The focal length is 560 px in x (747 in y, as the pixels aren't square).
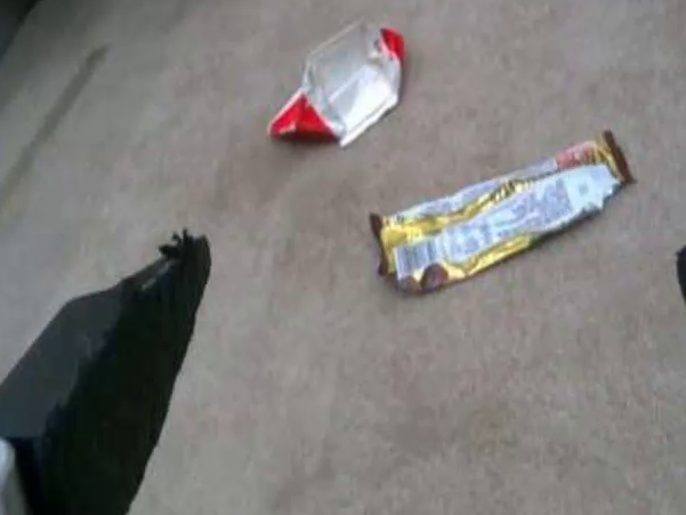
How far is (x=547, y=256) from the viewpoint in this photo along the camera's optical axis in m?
0.40

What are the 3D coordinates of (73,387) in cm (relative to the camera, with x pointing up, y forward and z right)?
(-1.4, 8.0, -3.7)

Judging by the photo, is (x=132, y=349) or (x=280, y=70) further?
(x=280, y=70)

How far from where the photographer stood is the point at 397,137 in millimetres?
542

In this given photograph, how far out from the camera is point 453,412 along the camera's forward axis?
361 mm

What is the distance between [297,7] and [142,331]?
73.4 centimetres

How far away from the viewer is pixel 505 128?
492 millimetres

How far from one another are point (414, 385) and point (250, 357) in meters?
0.14

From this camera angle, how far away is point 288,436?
1.308 feet

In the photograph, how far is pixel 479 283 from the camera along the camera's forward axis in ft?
1.34

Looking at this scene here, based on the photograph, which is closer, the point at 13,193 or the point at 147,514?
the point at 147,514

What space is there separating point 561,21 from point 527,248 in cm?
24.2

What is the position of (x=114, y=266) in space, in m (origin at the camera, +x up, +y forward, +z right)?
(-0.007, 0.592, -0.232)

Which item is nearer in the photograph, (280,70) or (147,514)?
(147,514)

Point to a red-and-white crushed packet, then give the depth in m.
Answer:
(340, 87), 0.571 m

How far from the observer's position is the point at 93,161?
28.93 inches

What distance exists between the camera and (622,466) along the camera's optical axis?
11.95 inches

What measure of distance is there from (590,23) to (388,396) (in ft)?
1.18

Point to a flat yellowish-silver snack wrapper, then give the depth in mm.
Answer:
(500, 214), 430 mm
